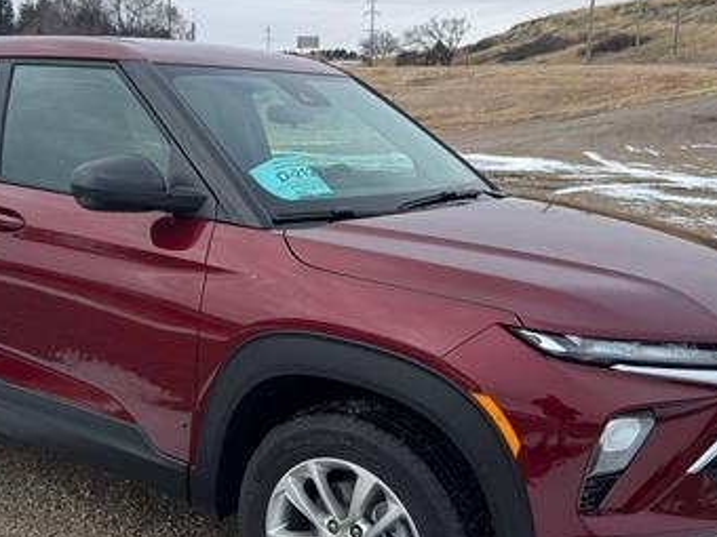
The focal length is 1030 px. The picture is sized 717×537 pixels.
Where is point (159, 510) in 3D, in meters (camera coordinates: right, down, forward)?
(-0.78, 0.95, 3.95)

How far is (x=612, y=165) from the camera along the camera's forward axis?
18.7 meters

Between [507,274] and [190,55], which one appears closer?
[507,274]

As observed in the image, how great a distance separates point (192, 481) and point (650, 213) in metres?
10.5

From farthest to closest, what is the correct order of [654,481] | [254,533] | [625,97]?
[625,97] → [254,533] → [654,481]

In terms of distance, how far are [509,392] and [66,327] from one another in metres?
1.58

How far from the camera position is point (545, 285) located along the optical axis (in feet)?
8.60

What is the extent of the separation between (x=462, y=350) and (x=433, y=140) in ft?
6.22

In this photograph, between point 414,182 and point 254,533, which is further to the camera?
point 414,182

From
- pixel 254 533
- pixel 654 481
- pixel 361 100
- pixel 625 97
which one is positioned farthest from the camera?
pixel 625 97

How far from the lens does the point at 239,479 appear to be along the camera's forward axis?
10.4ft

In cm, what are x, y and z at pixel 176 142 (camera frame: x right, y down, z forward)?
(-58, -40, 325)

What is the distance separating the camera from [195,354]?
3.03m

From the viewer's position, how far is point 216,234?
119 inches

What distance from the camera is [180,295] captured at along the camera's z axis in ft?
9.99

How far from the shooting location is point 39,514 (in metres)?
3.84

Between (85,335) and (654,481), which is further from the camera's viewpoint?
(85,335)

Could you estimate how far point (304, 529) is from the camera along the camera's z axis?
2.96 m

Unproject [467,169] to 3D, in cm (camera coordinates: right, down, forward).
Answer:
(43, -39, 415)

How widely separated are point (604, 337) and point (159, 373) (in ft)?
4.48

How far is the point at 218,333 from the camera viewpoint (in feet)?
9.72

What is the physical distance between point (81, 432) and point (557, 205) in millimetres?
1907

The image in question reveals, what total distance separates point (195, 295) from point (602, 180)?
13968 millimetres
